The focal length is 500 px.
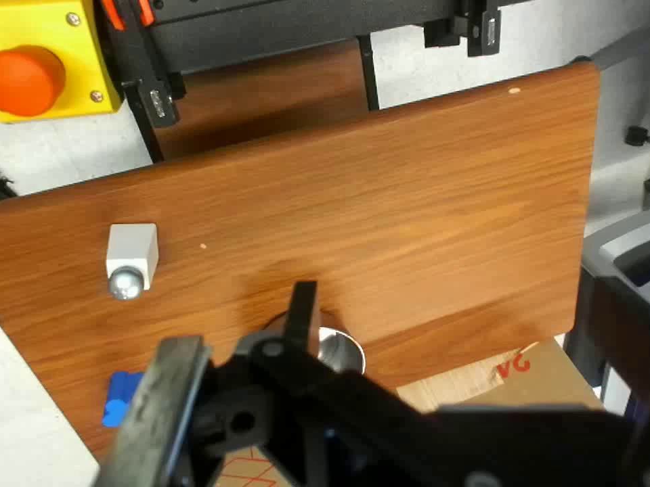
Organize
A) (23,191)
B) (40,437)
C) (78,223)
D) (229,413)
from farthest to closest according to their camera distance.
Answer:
1. (40,437)
2. (23,191)
3. (78,223)
4. (229,413)

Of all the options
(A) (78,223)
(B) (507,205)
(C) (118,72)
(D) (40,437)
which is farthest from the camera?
(D) (40,437)

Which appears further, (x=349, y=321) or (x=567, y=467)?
(x=349, y=321)

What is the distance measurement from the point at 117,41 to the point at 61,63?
46mm

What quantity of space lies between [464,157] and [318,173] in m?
0.145

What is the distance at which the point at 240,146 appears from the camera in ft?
1.487

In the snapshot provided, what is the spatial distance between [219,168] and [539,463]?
1.293 ft

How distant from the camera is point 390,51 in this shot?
111.2cm

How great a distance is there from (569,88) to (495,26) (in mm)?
105

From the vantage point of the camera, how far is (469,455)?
0.072 meters

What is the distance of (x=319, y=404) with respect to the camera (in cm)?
9.0

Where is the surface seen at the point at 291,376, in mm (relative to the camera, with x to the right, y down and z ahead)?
(-7, 28, 104)

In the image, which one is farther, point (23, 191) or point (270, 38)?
point (23, 191)

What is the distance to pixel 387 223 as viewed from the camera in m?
0.496

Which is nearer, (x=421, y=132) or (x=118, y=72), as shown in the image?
(x=118, y=72)

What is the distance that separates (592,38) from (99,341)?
4.205 feet

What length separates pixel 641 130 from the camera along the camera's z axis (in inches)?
53.45

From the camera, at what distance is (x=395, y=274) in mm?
528

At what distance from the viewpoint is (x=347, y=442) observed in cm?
8.7

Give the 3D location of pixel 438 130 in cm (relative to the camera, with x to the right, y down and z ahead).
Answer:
(10.7, -10.7, 46.1)

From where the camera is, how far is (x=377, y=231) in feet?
1.637

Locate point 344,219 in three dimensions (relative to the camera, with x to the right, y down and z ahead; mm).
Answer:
(19, -23, 485)
